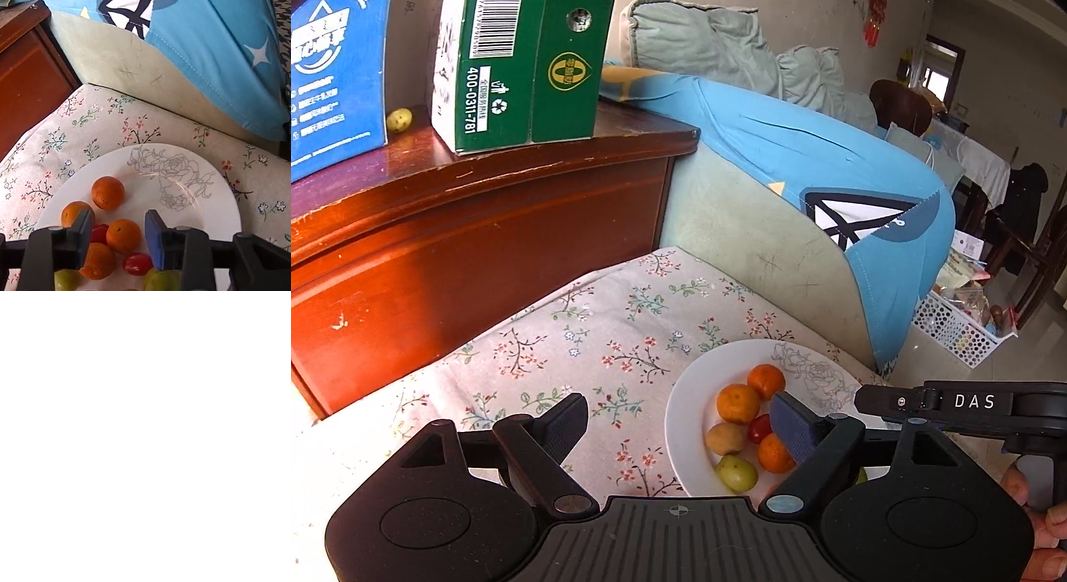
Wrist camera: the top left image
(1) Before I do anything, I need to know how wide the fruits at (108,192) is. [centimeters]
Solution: 3.3
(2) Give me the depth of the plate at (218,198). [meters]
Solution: 0.216
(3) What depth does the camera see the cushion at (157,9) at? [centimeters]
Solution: 20.2
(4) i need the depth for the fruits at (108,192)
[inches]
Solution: 10.0
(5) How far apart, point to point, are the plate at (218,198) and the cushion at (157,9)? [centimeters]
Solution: 15.9
